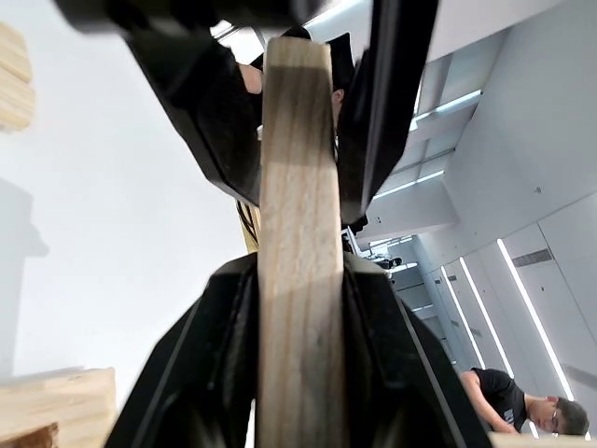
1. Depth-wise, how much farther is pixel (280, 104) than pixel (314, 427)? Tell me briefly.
by 2.6 centimetres
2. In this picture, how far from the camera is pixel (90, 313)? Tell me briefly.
Approximately 19.0 centimetres.
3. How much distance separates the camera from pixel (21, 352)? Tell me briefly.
Around 14.7 centimetres.
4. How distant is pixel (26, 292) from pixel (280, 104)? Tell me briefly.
17.9 centimetres or so.
